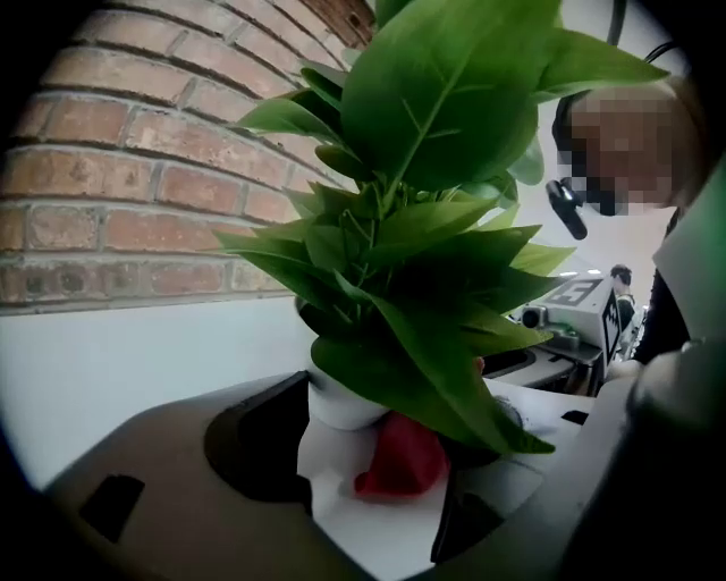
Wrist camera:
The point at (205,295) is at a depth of 206 mm.
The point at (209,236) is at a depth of 185 mm.
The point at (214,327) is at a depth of 177 mm.
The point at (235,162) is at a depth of 170 mm.
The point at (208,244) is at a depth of 187 mm.
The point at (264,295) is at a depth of 296 mm.
